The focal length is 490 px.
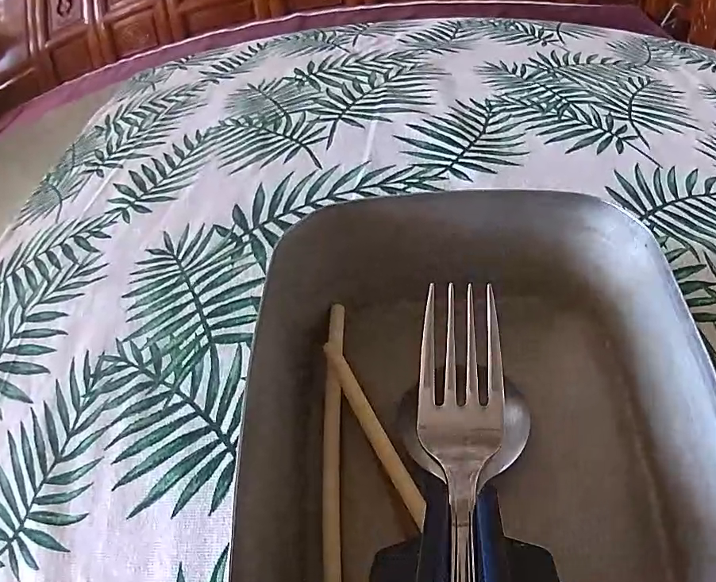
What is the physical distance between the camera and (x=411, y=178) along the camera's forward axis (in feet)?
0.87

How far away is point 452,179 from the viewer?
0.850 feet

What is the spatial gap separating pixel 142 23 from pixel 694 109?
1.26 m

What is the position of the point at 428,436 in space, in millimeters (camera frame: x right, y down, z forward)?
(20, 42, 135)

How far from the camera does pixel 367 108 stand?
1.096 ft

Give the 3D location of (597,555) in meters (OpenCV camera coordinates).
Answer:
(0.071, 0.079, 0.119)

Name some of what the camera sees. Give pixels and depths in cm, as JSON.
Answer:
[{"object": "silver steel fork", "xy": [461, 417], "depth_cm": 13.7}, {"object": "steel spoon", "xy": [517, 417], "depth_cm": 14.1}, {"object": "grey rectangular metal tray", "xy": [695, 353], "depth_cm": 10.8}]

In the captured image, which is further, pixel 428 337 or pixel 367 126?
pixel 367 126

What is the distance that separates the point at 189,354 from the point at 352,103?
22.5 cm

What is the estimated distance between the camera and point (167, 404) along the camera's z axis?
187 millimetres

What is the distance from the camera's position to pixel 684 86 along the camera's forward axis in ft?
1.14

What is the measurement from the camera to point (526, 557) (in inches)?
3.21

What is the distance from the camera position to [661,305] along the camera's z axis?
0.13m

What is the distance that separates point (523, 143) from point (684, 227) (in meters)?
0.11

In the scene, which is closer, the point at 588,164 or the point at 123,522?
the point at 123,522

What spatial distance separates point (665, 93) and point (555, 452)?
1.160ft

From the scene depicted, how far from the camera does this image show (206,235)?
0.26 meters

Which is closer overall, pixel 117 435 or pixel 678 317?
pixel 678 317
